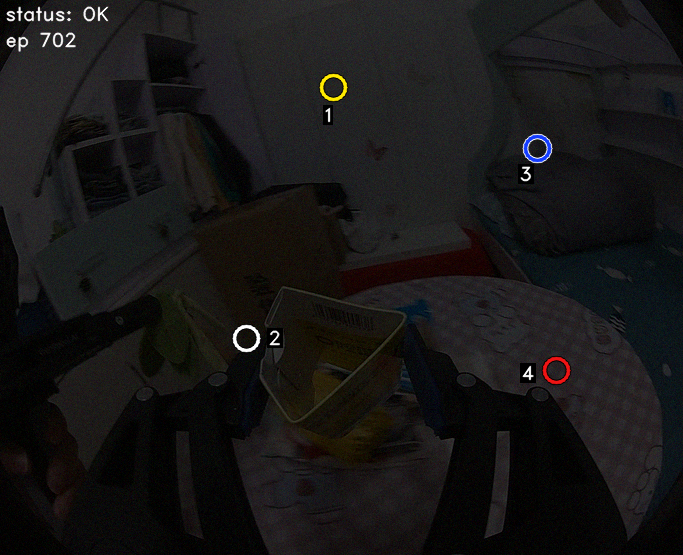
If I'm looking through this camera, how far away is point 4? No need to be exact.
It's roughly 0.20 metres from the lens.
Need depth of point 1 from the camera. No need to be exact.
Maybe 1.20 metres.
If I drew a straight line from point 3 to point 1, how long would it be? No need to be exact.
About 1.24 metres apart.
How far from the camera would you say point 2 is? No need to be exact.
About 1.14 metres from the camera.
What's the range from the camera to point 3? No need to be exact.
1.14 metres or so.
